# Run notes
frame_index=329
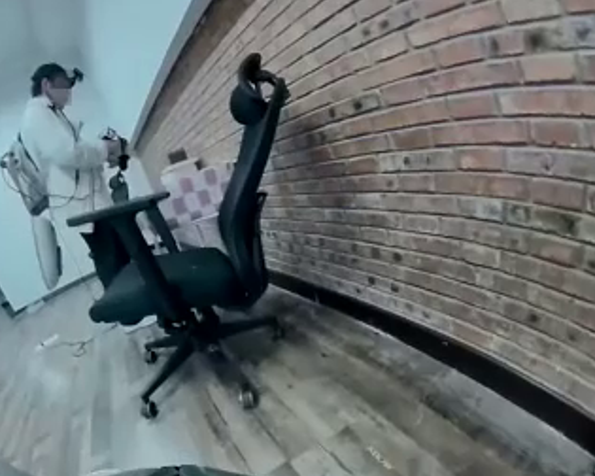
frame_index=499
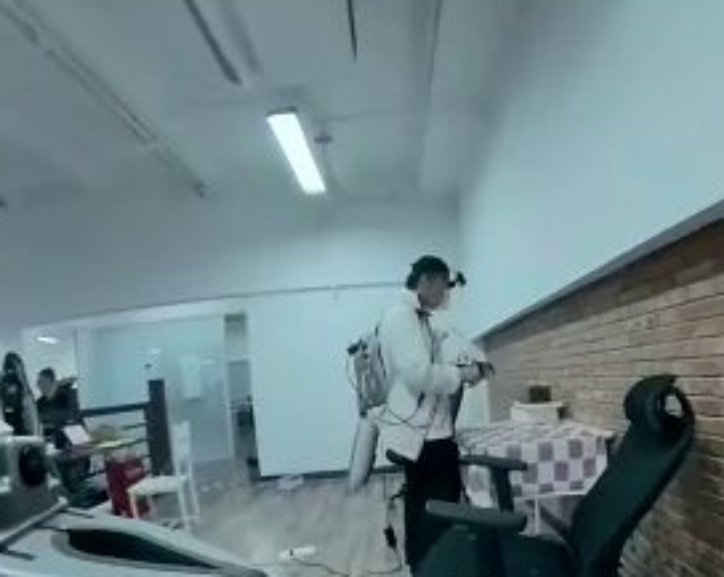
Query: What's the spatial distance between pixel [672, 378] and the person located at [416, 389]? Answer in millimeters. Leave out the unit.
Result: 996
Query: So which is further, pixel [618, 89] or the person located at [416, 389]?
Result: person located at [416, 389]
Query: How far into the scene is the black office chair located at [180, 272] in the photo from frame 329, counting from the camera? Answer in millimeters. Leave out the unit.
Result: 911
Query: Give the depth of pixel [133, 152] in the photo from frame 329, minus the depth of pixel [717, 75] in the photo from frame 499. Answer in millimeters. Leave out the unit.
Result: 2662
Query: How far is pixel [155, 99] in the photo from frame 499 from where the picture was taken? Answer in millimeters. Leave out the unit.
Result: 3267
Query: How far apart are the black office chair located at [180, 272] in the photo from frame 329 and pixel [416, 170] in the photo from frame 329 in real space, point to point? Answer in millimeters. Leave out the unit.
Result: 776
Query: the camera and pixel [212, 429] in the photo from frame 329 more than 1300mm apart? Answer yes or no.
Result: No
